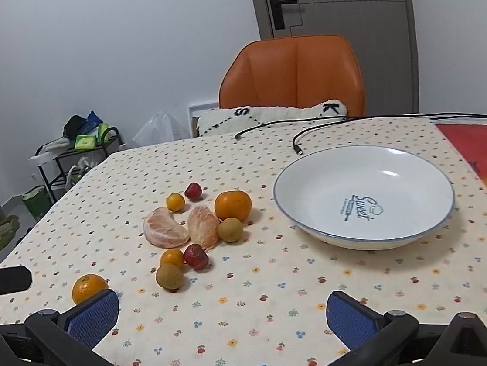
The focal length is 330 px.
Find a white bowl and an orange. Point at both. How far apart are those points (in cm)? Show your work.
White bowl: at (355, 197), depth ≈ 37.3 cm
Orange: at (234, 203), depth ≈ 37.1 cm
Gap in the image plane ≈ 14.9 cm
Depth gap = 37.3 - 37.1 = 0.2 cm
Distance = √(gap in the image plane² + depth gap²) = √(14.9² + 0.2²) = 14.9 cm
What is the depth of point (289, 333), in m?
0.24
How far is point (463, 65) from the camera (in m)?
0.97
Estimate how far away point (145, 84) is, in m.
1.85
